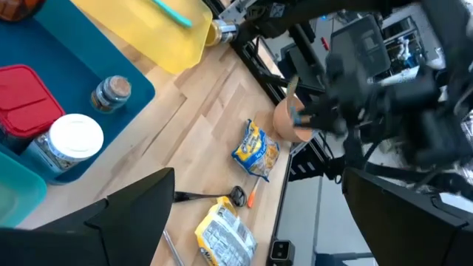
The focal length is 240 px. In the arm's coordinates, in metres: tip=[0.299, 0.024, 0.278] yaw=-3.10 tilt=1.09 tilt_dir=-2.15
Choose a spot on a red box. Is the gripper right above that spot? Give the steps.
Red box: at (30, 107)
Where the gripper would land: (69, 224)
Gap right in the image ≈ -0.080 m
Gap up in the image ≈ 0.092 m
Image right, in the arm's axes = (cos(yaw), sin(yaw)) = (cos(-3.10), sin(-3.10)) = (-0.999, -0.042)
Image up, in the arm's axes = (-sin(yaw), cos(yaw)) = (0.042, -0.999)
Move = gap right × image right + gap up × image up = -0.080 × (-0.999, -0.042) + 0.092 × (0.042, -0.999) = (0.084, -0.089) m
Target = tip + move = (0.299, 0.024) + (0.084, -0.089) = (0.383, -0.065) m
Length of the move = √(0.084² + (-0.089)²) = 0.122 m
Lined up (within 0.02 m)? 0.122 ≥ 0.02, so no
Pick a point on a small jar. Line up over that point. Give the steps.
Small jar: at (112, 92)
Where the gripper would land: (69, 224)
Gap right in the image ≈ -0.007 m, after correcting for the viewing angle (in raw pixels, the point is right of the landing spot)
Gap up in the image ≈ 0.162 m
Image right, in the arm's axes = (cos(yaw), sin(yaw)) = (cos(-3.10), sin(-3.10)) = (-0.999, -0.042)
Image up, in the arm's axes = (-sin(yaw), cos(yaw)) = (0.042, -0.999)
Move = gap right × image right + gap up × image up = -0.007 × (-0.999, -0.042) + 0.162 × (0.042, -0.999) = (0.014, -0.162) m
Target = tip + move = (0.299, 0.024) + (0.014, -0.162) = (0.313, -0.138) m
Length of the move = √(0.014² + (-0.162)²) = 0.163 m
Already lined up (within 0.02 m)? 0.163 ≥ 0.02, so no
